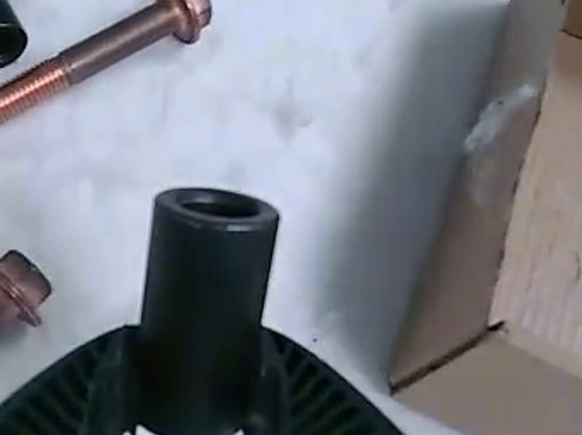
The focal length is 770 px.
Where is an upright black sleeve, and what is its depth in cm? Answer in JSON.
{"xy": [210, 271], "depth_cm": 10.5}
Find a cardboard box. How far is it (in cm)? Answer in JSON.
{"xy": [555, 322], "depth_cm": 20.5}
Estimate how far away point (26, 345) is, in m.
0.180
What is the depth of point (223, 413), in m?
0.112
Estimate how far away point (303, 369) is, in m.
0.113
